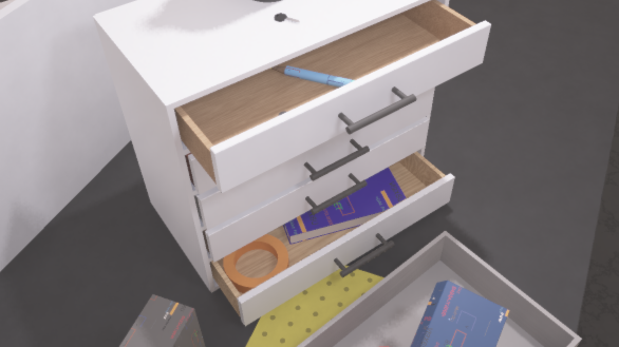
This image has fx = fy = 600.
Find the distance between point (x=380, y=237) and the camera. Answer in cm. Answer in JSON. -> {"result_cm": 105.3}
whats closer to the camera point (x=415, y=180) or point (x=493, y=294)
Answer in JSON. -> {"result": "point (x=493, y=294)"}
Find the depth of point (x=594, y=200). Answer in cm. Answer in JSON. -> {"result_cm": 116.5}
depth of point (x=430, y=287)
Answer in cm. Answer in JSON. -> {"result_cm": 103.7}
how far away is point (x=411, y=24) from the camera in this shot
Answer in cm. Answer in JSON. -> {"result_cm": 98.6}
